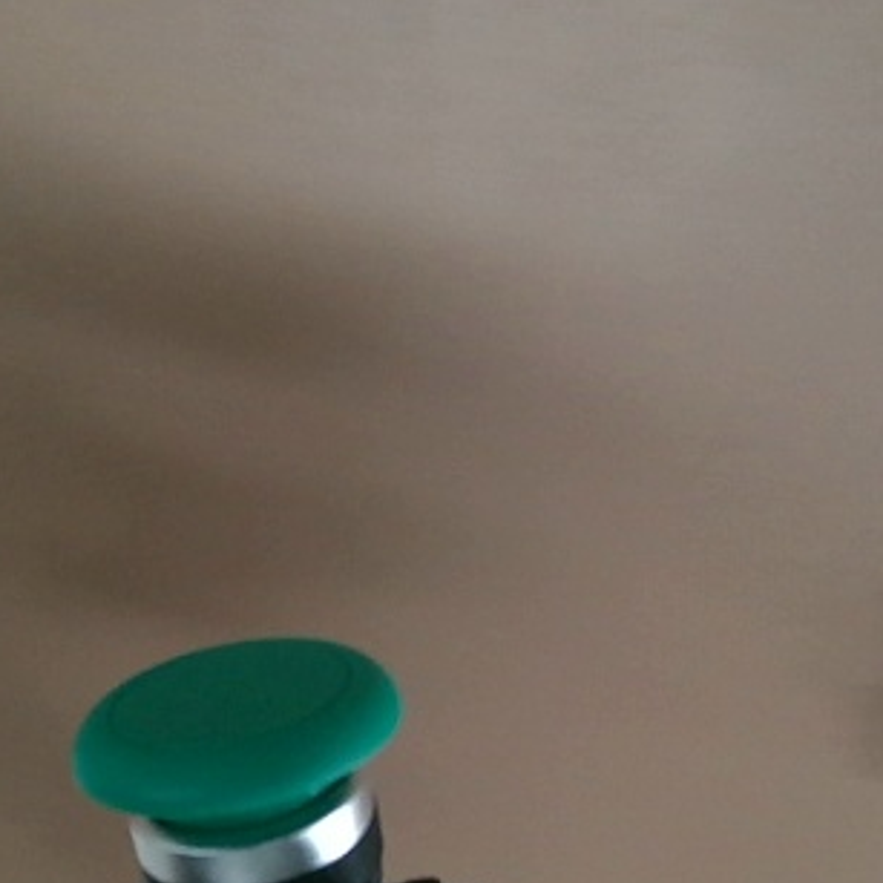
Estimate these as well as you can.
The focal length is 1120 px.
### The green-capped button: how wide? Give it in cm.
3.9

